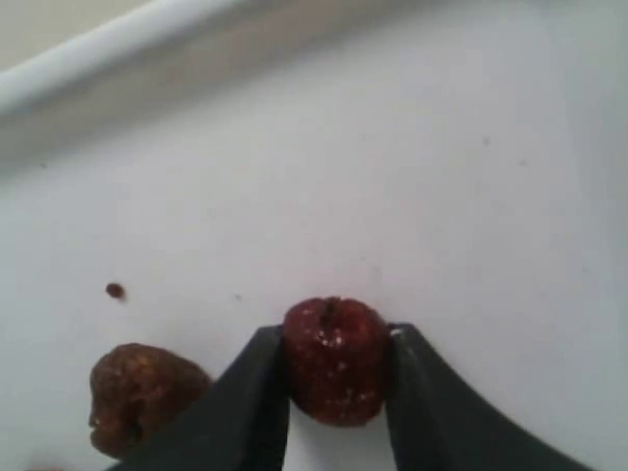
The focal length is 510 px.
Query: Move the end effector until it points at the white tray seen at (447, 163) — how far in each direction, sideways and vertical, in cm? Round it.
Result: Right: 2 centimeters, up: 5 centimeters
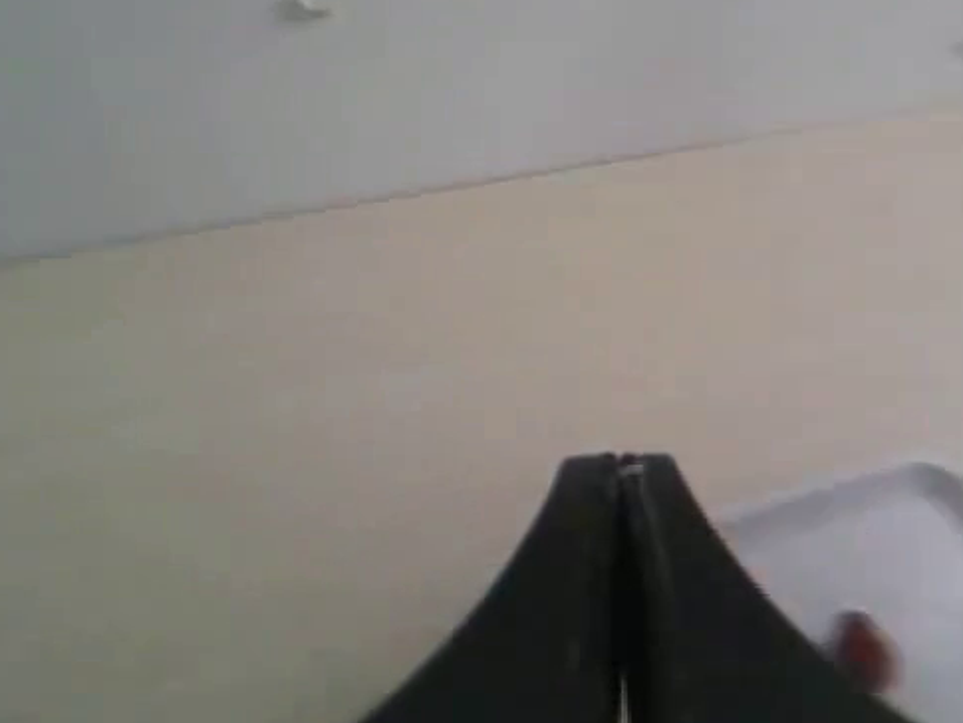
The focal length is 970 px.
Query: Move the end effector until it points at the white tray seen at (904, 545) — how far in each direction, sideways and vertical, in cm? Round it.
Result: Right: 13 centimeters, down: 20 centimeters
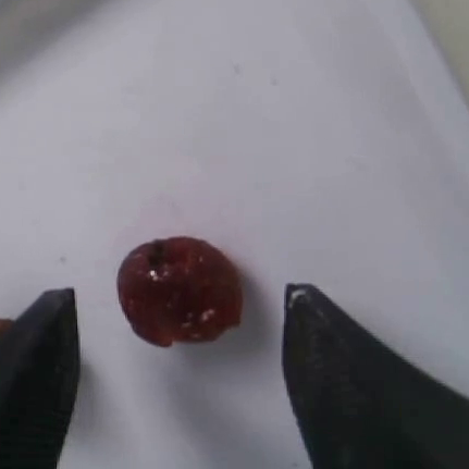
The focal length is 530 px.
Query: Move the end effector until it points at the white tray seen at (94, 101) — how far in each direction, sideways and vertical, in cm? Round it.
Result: Left: 2 centimeters, up: 5 centimeters
